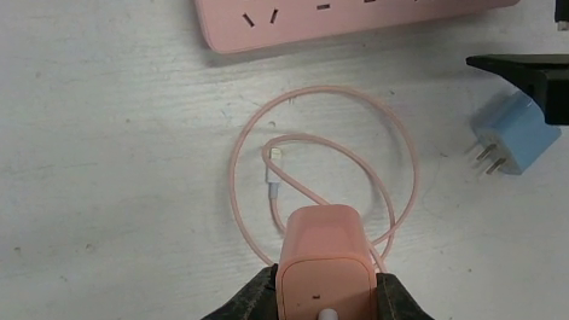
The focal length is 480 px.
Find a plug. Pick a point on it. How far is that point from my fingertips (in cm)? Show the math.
Where the fingertips would meet: pixel (331, 282), depth ≈ 14.9 cm
Plug: pixel (511, 131), depth ≈ 31.2 cm
Forward = object depth − fingertip depth = 31.2 − 14.9 = 16.3 cm
Right of the fingertips ≈ 11.3 cm
Down from the fingertips ≈ -8.2 cm
Straight-line distance = √(forward² + right² + down²) = √(16.3² + 11.3² + (-8.2)²) = 21.5 cm
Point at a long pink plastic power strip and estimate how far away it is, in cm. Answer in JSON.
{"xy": [256, 0], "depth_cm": 24.2}
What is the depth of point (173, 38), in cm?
26.1
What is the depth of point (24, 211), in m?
0.25
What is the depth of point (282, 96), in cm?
28.6
